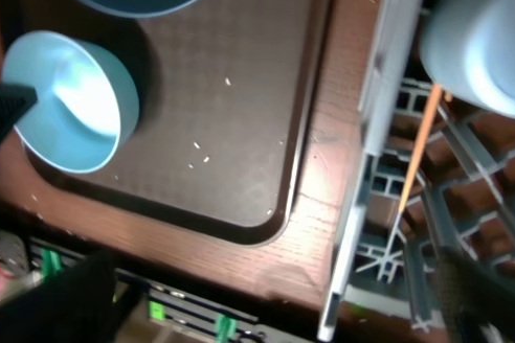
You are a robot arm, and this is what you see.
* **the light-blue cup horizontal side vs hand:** Left.
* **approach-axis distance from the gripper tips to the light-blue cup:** 9 inches.
